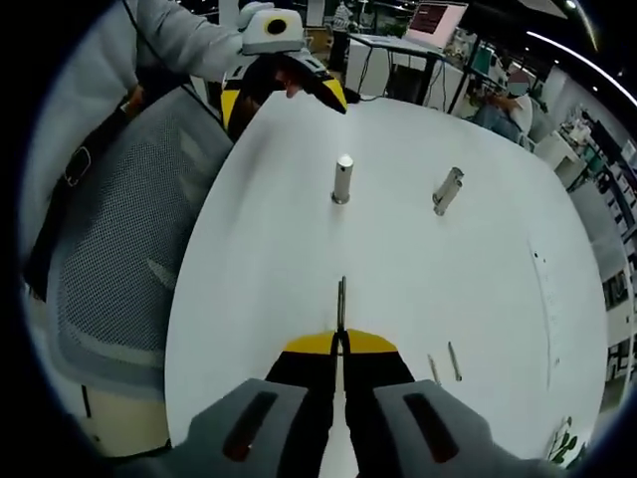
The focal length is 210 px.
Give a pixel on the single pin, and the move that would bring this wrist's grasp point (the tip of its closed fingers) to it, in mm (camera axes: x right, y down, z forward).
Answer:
[342,179], offset (9, -132, 114)

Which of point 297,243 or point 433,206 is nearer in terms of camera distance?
point 297,243

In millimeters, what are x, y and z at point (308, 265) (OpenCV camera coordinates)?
(-26, 28, 231)

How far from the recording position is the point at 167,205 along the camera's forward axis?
0.229 metres

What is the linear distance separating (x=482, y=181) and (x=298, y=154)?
36.5cm

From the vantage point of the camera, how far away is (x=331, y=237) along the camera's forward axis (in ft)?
0.821

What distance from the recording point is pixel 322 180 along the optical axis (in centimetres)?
29.7

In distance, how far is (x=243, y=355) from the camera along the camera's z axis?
17.6 centimetres

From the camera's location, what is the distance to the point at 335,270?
230 millimetres

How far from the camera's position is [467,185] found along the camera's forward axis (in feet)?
1.069

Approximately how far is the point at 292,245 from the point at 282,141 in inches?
8.31

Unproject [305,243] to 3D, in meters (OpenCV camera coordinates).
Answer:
(-0.031, 0.004, 0.244)

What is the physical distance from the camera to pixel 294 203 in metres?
0.272

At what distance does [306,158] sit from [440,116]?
1.492ft

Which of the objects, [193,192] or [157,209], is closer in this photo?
[157,209]

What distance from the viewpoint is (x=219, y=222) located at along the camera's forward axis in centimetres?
25.0

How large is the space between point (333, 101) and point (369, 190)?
137mm

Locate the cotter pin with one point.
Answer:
(342, 303)

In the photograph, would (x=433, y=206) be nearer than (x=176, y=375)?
No
